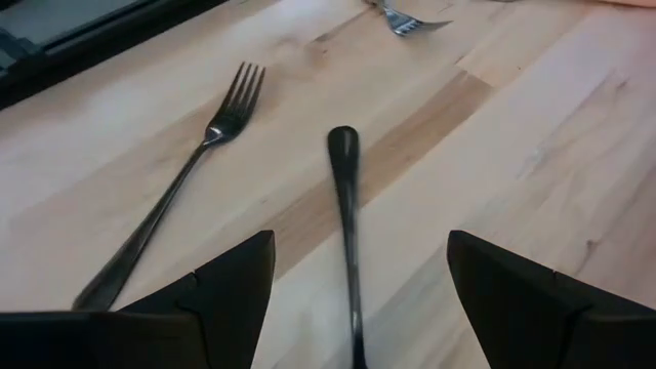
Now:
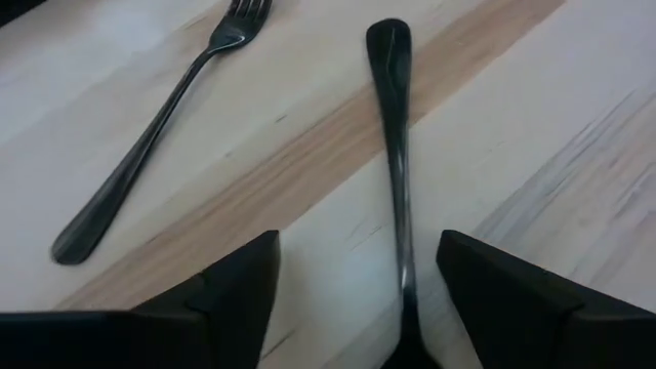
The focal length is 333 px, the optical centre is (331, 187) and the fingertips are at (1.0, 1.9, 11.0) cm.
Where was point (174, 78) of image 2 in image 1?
[176, 164]
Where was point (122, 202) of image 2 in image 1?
[133, 267]
